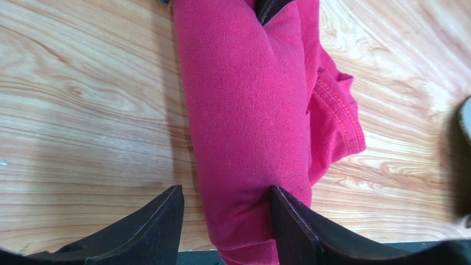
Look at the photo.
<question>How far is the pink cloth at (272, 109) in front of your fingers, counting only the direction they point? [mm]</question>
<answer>28 millimeters</answer>
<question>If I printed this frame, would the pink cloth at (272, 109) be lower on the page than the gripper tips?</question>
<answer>Nope</answer>
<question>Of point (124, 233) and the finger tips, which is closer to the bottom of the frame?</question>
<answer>Point (124, 233)</answer>
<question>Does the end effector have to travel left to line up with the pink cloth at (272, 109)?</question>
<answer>Nope</answer>
